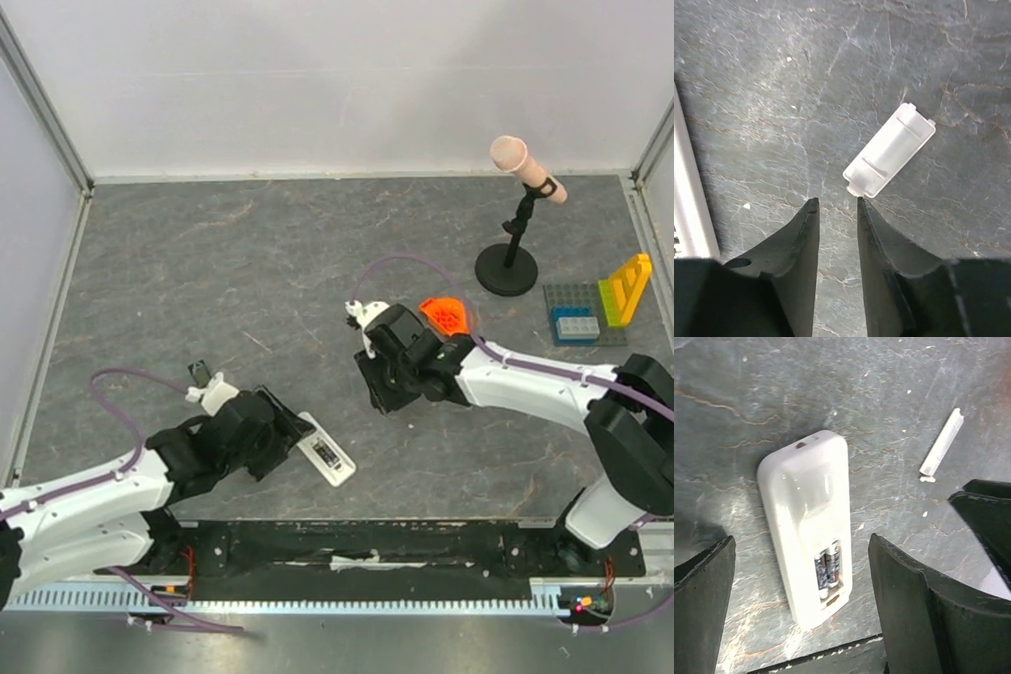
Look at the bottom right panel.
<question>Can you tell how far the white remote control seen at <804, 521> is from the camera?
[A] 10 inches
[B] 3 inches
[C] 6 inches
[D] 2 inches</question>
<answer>[C]</answer>
